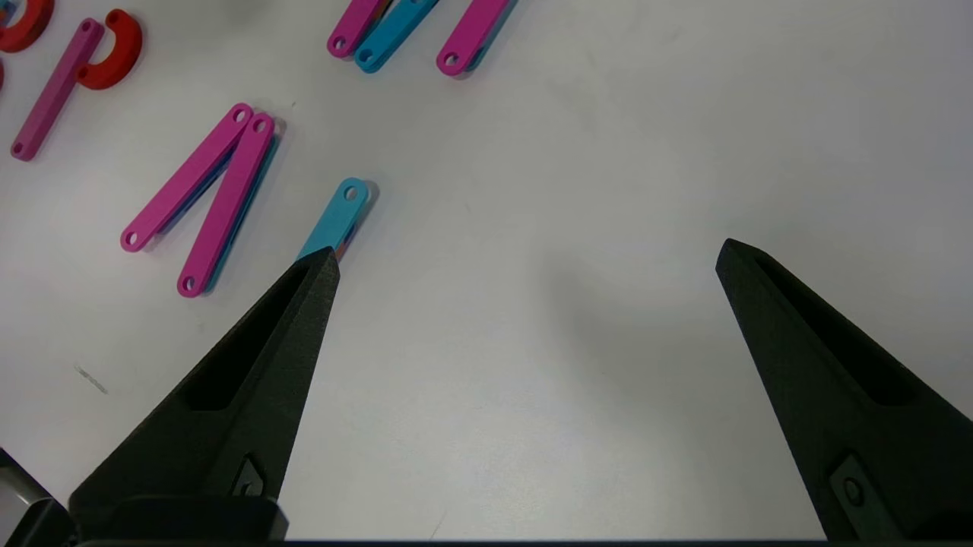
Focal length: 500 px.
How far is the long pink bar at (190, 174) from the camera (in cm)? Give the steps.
Actual size ≈ 13.0 cm
Opposite edges: (125, 249), (250, 107)
Apparent size = sqrt((250 - 125)^2 + (249 - 107)^2) = 189 px
Depth = focal length * actual size / apparent size = 500 * 13.0 / 189 = 34.4 cm
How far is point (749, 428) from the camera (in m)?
0.225
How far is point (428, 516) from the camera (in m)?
0.254
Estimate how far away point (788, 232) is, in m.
0.239
